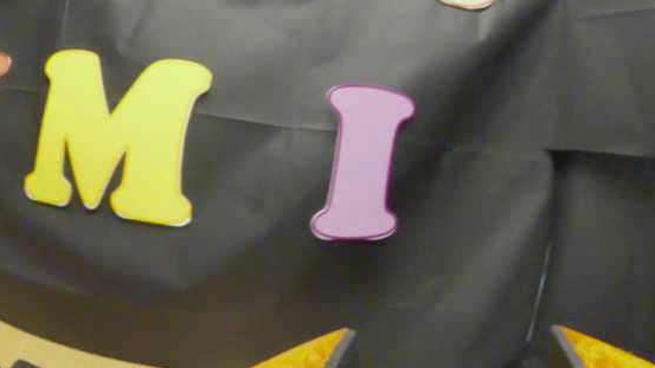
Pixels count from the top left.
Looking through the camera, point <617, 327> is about 74.0cm away.
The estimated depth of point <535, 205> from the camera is 102.6cm.
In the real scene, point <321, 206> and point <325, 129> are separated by 20.3cm, point to point.
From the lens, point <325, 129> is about 90.2cm away.
